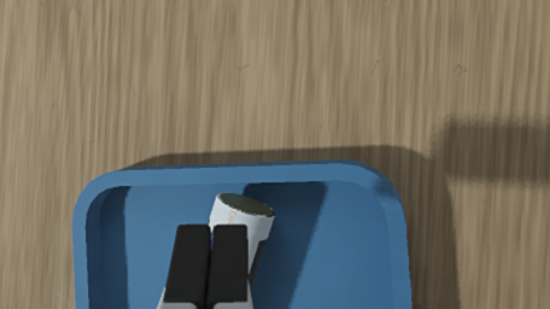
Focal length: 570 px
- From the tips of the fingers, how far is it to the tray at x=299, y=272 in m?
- 0.059 metres
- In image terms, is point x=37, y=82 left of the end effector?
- yep
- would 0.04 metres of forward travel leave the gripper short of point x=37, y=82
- yep
